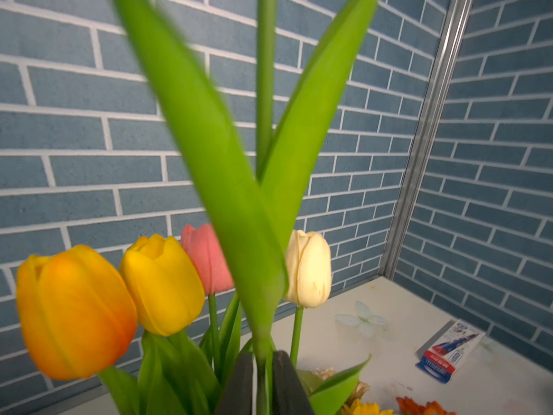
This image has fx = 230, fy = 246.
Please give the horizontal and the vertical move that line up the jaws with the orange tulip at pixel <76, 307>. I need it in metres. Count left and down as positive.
+0.066, -0.025
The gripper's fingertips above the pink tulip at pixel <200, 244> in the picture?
no
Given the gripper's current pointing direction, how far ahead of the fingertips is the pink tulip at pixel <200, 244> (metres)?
0.050
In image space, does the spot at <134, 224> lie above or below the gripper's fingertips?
above
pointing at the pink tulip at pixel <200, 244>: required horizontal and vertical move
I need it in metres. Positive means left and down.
+0.035, -0.017
